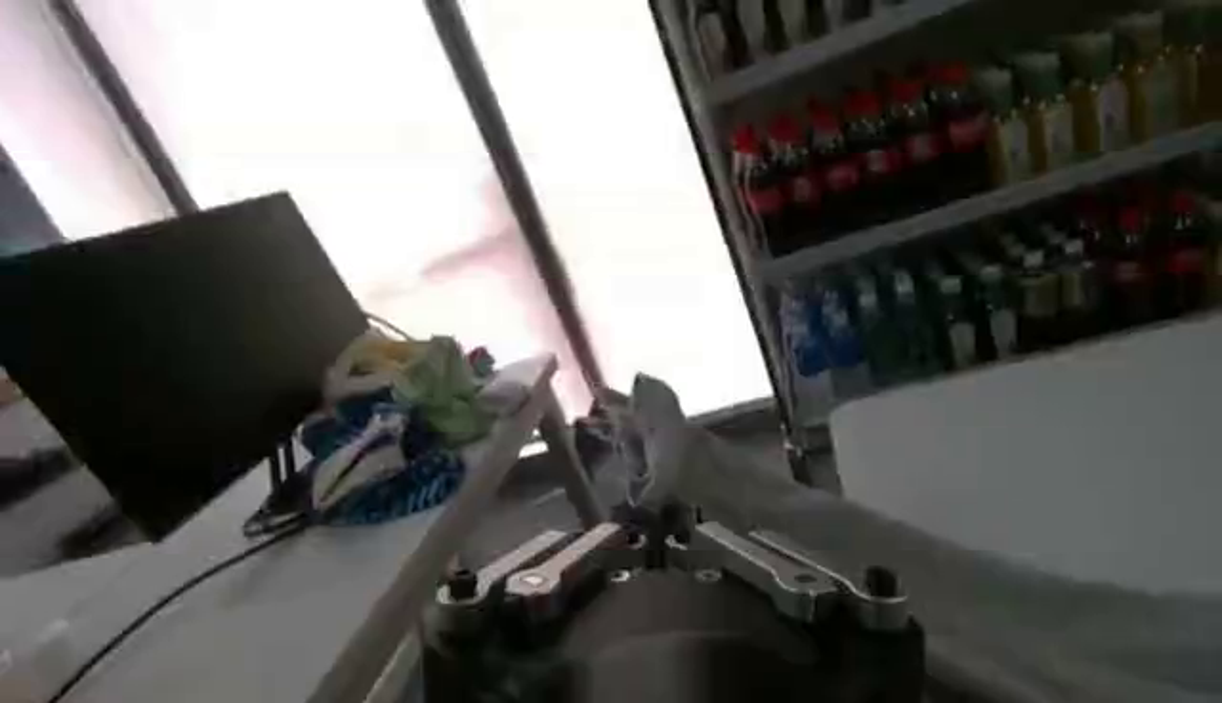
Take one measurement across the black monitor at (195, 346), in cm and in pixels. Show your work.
Physical size: about 30.5 cm
Edges: (109, 235), (274, 448)
Size in the image = sqrt((274 - 109)^2 + (448 - 235)^2) = 269 px
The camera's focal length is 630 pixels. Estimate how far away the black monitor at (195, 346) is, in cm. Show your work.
Distance from the camera = focal length * physical size / size in the image = 630 * 30.5 / 269 = 71.4 cm
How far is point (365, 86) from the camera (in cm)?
196.8
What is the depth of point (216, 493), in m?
0.721
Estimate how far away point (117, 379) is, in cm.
66.0
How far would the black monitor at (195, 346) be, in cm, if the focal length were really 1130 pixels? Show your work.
Distance from the camera = focal length * physical size / size in the image = 1130 * 30.5 / 269 = 128.1 cm
